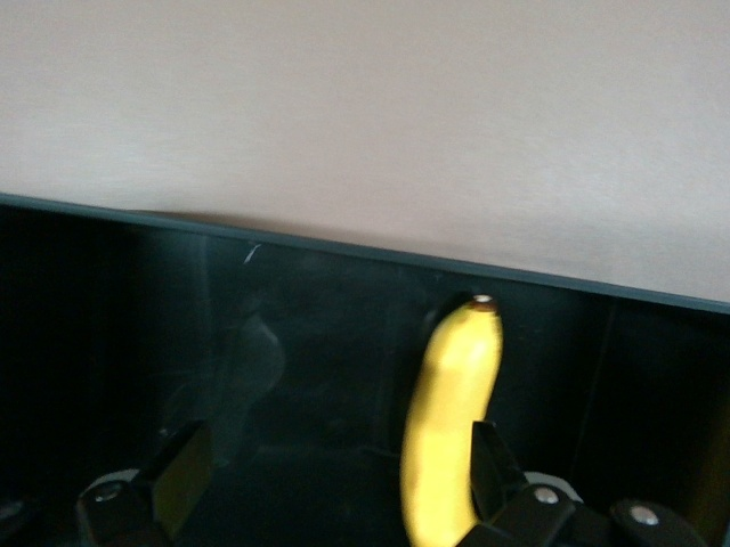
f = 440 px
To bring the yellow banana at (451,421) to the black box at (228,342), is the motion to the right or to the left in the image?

left

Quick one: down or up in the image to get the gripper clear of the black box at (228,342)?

down

